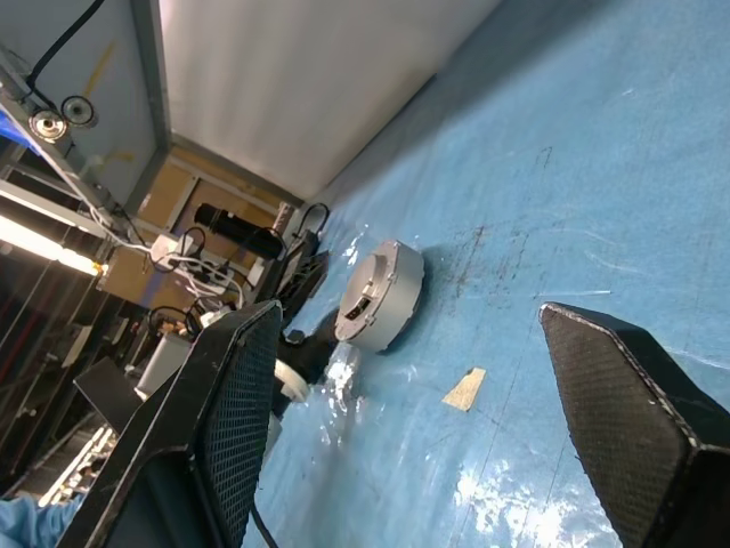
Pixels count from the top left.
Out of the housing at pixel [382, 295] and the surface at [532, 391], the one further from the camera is the housing at pixel [382, 295].
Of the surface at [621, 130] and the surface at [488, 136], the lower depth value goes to the surface at [621, 130].
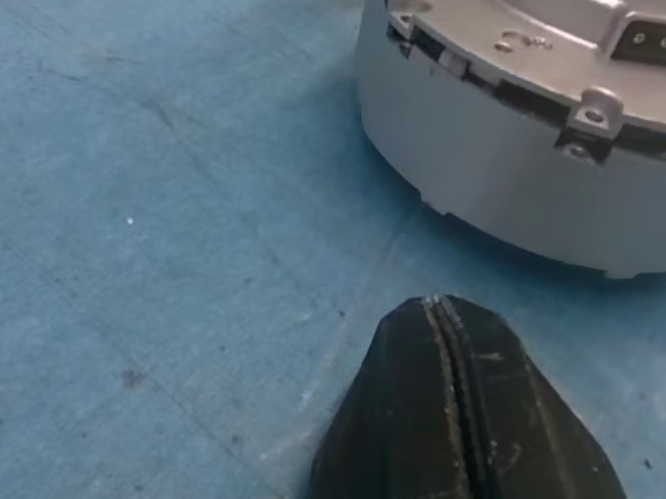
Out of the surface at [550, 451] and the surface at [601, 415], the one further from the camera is the surface at [601, 415].
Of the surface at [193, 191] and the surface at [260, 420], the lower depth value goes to the surface at [260, 420].
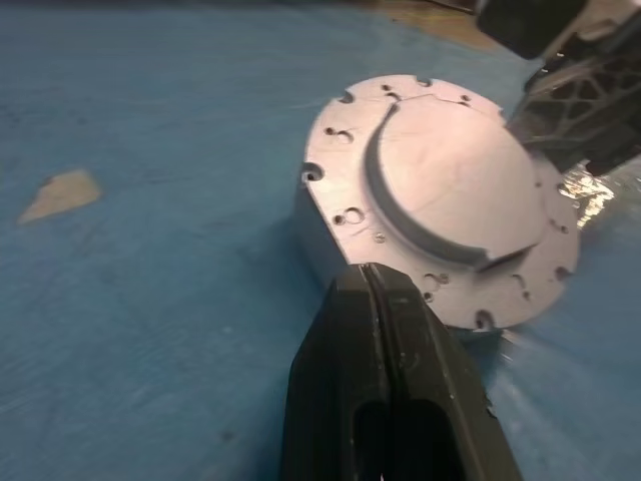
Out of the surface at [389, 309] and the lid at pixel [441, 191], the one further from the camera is the lid at pixel [441, 191].
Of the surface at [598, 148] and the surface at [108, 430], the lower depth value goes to the surface at [108, 430].
